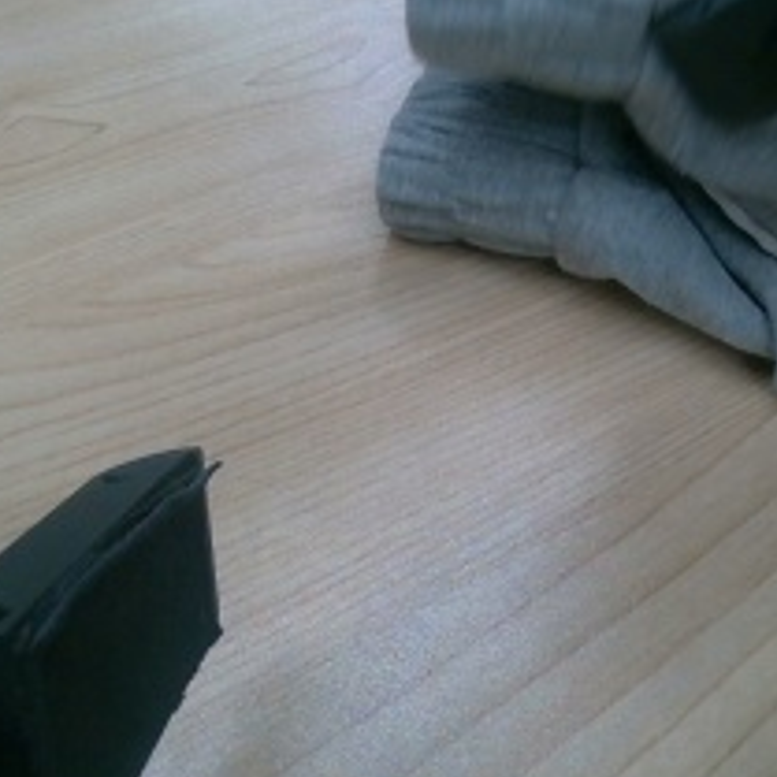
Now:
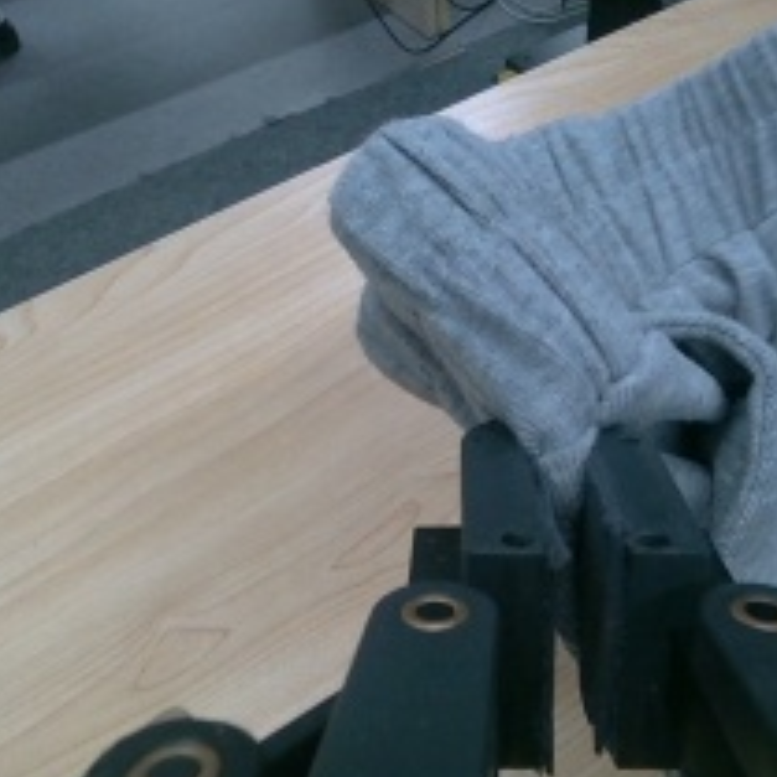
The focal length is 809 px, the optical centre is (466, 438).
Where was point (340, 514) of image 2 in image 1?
[262, 36]
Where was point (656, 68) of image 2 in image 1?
out of view
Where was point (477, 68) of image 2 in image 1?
out of view
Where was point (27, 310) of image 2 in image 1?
out of view
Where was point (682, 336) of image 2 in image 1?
moved
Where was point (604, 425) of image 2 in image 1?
moved
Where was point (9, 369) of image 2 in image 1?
out of view
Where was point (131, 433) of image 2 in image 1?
out of view
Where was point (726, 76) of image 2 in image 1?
out of view
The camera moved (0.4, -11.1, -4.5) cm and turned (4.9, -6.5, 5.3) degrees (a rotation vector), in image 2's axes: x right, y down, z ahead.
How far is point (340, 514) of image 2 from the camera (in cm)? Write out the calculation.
Match in image 1: (262, 36)
Lens distortion: small
Corrected for the turn = (262, 36) rotated by (-4.9, 6.5, -5.3) degrees = (332, 142)
Shift in y = 142 - 514 = -372 px
Pixels from centre = 142 - 438 = -296 px
Depth = (focal length * move down - pixels from centre * move ahead) / shift = (809 * (-11.1) - (-296) * (-4.5)) / (-372) = (-8979.9 - 1332) / (-372) = -10311.9 / (-372) = 27.7 cm
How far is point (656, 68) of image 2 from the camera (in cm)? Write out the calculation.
Match in image 1: out of view, so can't triangulate
Depth by eye ~ 42.7 cm
